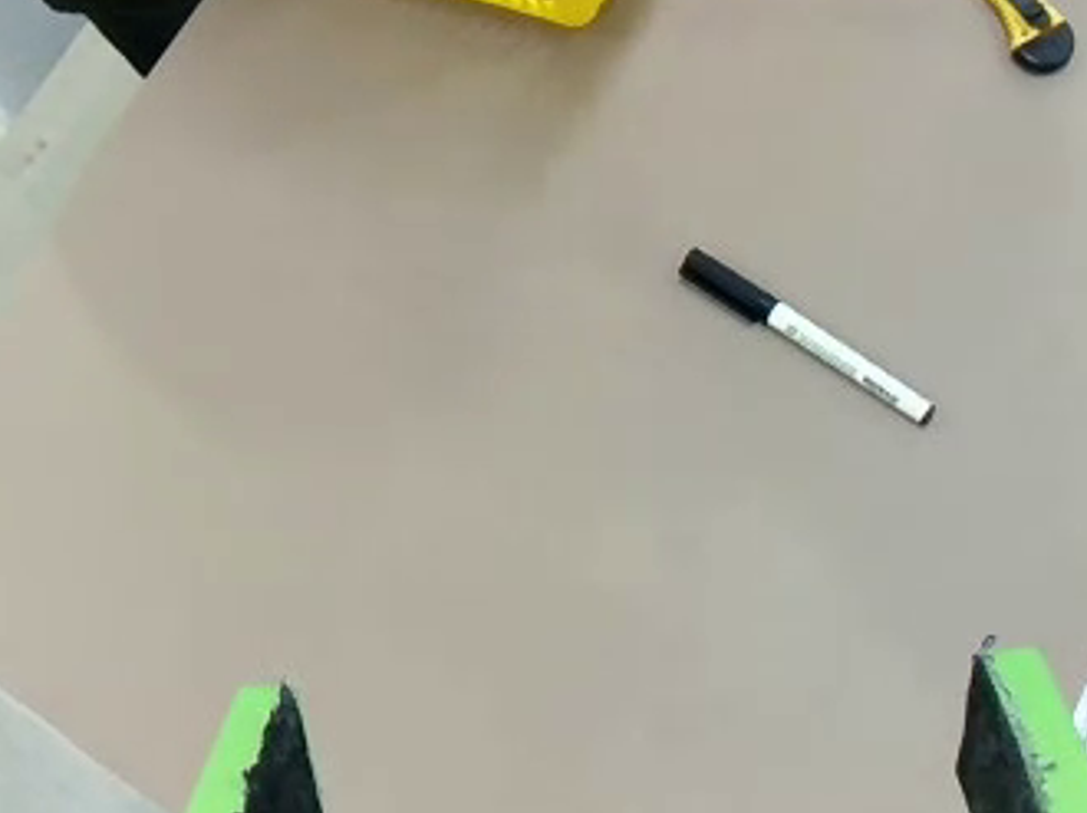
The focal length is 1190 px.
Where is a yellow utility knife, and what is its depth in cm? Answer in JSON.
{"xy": [1042, 41], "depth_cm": 57.9}
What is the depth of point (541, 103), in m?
0.622
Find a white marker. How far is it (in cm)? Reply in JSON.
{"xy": [706, 271], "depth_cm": 55.8}
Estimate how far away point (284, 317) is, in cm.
59.5
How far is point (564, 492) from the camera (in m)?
0.537
